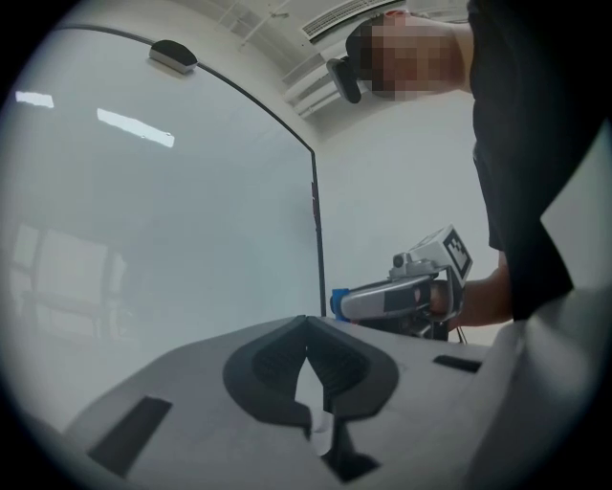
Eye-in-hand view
In the depth comparison of the blue cap seen at (337,302) and the point at (220,259), the closer one is the blue cap seen at (337,302).
The photo places the point at (424,247) at a depth of 0.157 meters.
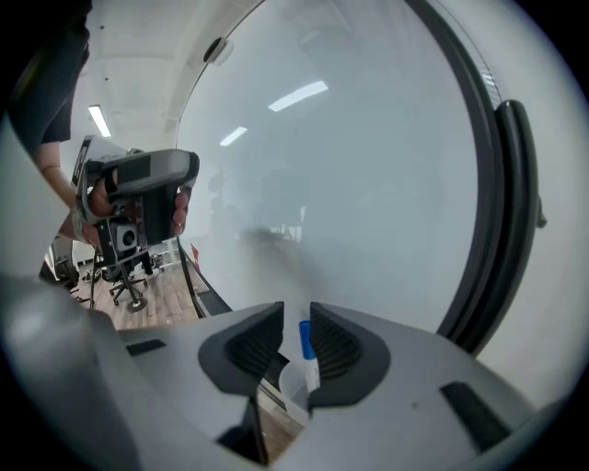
In the depth comparison of the point at (190,157) and the point at (295,108), the closer one is the point at (190,157).
The photo places the point at (386,269) at a depth of 0.093 meters.
